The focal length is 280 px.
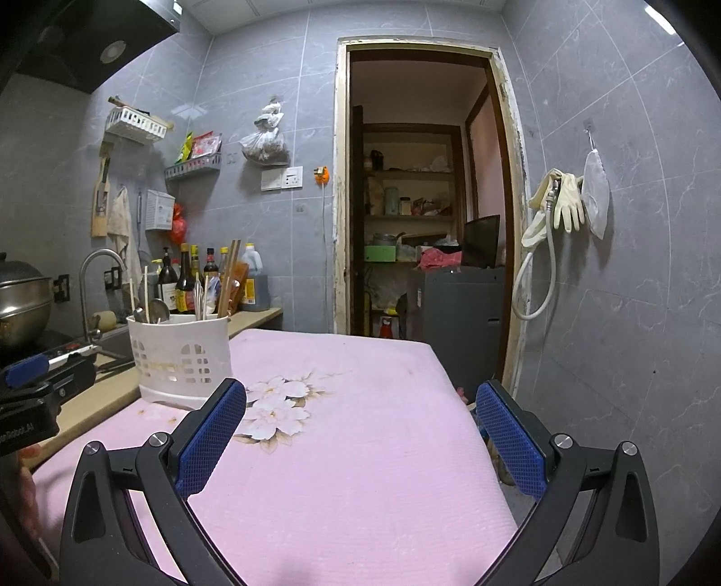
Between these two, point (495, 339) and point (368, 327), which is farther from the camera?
point (368, 327)

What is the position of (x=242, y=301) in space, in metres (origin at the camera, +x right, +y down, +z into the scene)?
(-0.424, 0.003, 0.959)

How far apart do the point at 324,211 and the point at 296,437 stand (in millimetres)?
851

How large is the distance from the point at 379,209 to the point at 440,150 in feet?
2.53

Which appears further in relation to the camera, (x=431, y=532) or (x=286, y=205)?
(x=286, y=205)

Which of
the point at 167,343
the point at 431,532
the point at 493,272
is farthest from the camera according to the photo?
the point at 493,272

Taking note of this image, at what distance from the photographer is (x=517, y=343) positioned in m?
0.98

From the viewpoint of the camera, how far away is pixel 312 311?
41.14 inches

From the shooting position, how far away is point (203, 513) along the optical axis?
151 millimetres

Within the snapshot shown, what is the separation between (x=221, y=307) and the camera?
34.5cm

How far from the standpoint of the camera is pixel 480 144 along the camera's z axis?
5.316 ft

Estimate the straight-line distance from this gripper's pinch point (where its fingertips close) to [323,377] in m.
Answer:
0.34

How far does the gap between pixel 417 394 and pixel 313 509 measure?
241mm

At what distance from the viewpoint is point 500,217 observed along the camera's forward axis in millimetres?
1416

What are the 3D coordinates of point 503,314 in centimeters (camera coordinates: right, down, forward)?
(63.3, 5.8, 109.1)

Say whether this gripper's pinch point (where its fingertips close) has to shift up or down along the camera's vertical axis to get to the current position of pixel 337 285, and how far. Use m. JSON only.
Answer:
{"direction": "up", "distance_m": 0.094}

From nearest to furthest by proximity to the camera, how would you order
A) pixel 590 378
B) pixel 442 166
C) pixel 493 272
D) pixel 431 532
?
1. pixel 431 532
2. pixel 590 378
3. pixel 493 272
4. pixel 442 166

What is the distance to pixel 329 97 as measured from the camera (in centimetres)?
90.2

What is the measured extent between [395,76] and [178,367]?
2.30 meters

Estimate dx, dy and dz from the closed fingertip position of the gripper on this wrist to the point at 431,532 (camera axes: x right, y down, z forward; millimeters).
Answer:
(55, 139, 20)

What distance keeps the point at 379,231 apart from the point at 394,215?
182 millimetres

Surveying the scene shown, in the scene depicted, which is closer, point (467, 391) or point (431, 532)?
point (431, 532)

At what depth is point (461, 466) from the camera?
0.732ft

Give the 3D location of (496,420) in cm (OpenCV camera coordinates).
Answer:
(5.4, 4.6, 9.0)

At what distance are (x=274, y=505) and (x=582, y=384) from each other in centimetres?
91.5

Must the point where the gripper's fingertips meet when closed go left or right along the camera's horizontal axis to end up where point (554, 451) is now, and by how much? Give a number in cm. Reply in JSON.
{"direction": "right", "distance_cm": 5.8}

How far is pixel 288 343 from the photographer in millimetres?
603
